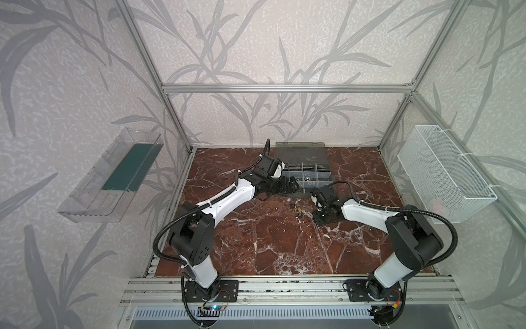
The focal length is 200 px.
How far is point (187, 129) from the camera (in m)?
1.176
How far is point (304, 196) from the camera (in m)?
1.008
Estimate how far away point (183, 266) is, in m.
0.512
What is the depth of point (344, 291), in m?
0.760
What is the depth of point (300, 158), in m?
1.199
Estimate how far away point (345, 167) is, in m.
1.149
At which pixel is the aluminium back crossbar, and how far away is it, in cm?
(393, 88), 96.9 cm
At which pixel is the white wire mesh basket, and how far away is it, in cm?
(457, 196), 61.4 cm
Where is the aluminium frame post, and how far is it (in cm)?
(393, 122), 111.4 cm
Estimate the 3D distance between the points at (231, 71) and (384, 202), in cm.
97.0
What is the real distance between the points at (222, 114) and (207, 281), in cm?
80.1
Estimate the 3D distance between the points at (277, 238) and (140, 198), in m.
0.608
